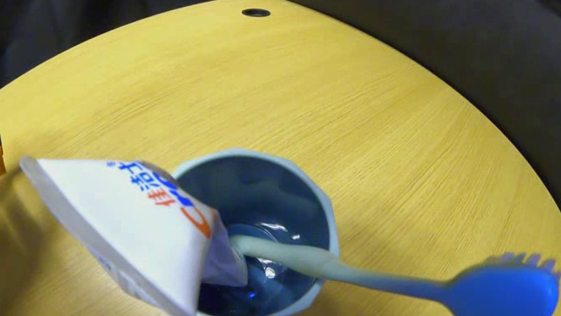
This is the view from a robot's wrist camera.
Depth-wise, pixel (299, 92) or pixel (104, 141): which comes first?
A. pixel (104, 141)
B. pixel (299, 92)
A
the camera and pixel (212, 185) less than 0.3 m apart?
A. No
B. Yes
B
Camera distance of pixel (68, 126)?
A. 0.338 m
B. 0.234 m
B
